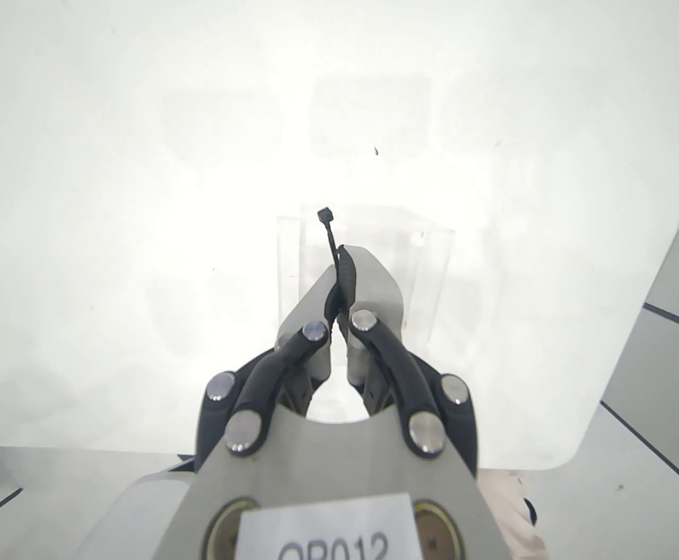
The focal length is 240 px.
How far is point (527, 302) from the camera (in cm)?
17.5
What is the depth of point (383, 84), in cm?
13.4
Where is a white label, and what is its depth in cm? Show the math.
Pixel: (375, 527)
Edge pixels: (240, 526), (415, 526)
Apparent size = 415 - 240 = 175 px
Physical size ≈ 3.3 cm
Distance from the camera = focal length * physical size / apparent size = 240 * 3.3 / 175 = 4.5 cm
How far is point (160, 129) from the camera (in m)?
0.15
